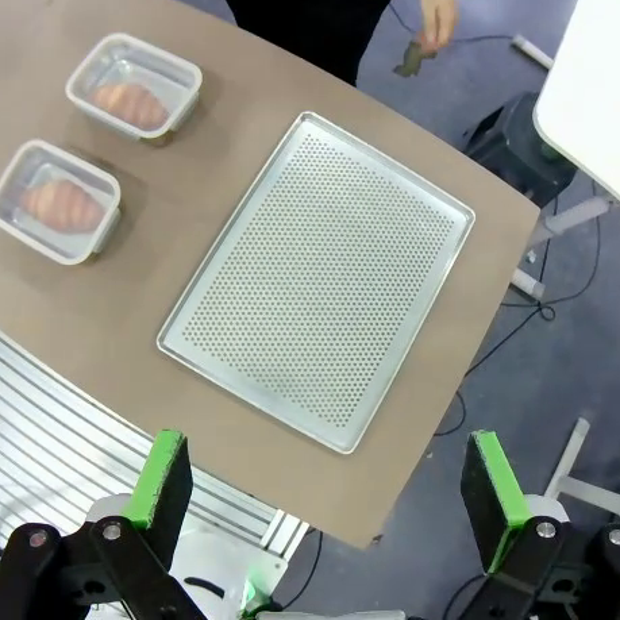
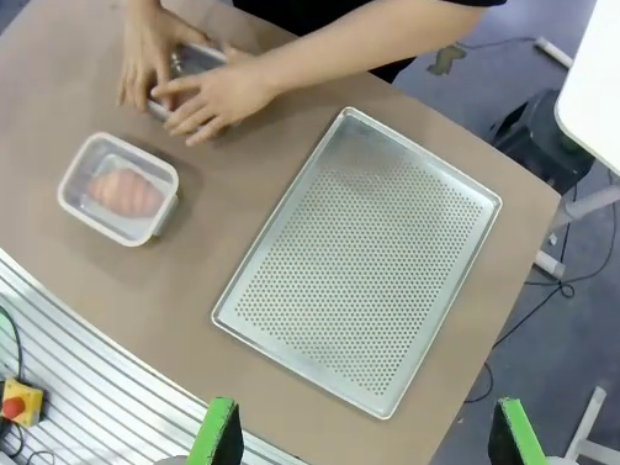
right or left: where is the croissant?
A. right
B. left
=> B
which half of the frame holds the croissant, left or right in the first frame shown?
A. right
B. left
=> B
